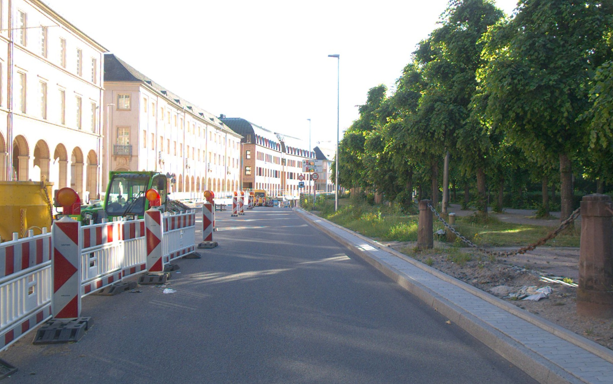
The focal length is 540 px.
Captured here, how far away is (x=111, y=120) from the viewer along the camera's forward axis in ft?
201

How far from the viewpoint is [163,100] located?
70.8m

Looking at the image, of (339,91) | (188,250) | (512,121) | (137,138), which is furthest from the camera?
(137,138)

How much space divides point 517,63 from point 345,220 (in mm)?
10032

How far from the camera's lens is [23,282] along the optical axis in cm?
528

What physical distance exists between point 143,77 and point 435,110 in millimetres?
59014

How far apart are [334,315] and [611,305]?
10.1 ft

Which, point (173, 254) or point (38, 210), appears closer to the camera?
point (38, 210)

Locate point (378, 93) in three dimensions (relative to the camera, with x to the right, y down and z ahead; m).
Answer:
(6.91, -9.02, 51.52)

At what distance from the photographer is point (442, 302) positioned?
7042 mm

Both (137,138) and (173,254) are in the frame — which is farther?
(137,138)

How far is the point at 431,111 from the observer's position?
23086mm

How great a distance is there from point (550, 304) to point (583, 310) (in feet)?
2.26

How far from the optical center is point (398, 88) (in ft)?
104

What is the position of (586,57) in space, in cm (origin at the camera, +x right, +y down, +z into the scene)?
(822, -375, 1561)

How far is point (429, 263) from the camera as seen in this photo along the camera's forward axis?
9851 mm

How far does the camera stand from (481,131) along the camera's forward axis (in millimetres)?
21303

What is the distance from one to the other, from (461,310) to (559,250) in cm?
731

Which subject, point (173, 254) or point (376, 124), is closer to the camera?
point (173, 254)

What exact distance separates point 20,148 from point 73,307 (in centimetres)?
3481

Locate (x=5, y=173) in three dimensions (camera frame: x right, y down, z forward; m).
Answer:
(-18.62, -1.06, 33.30)

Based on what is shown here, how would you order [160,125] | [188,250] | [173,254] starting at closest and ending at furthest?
1. [173,254]
2. [188,250]
3. [160,125]

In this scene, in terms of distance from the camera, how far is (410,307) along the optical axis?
7.23 m
